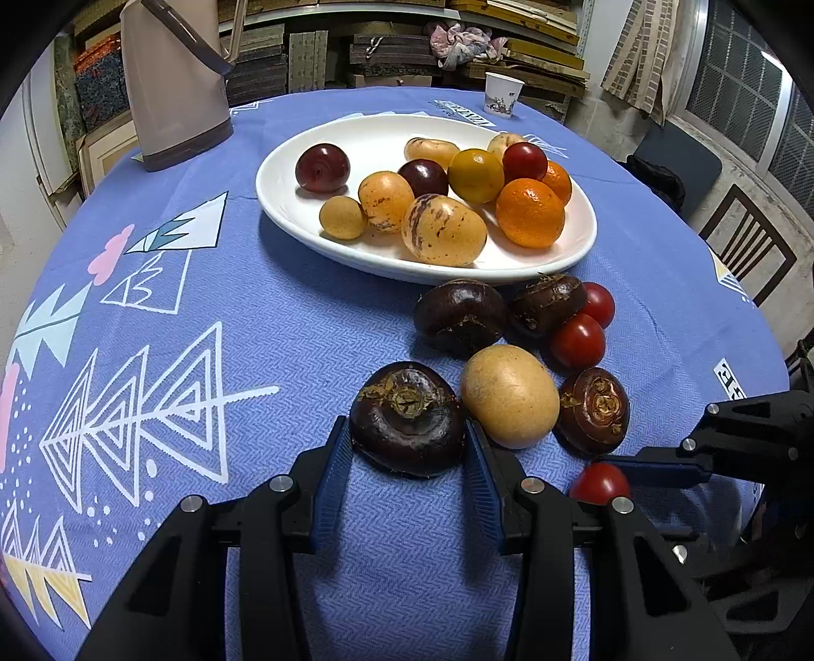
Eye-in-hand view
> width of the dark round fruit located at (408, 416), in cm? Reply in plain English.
roughly 4.3 centimeters
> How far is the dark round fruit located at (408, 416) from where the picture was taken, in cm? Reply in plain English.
11.2 centimeters from the camera.
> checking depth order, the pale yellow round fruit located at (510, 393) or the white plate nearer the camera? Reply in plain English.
Closer: the pale yellow round fruit
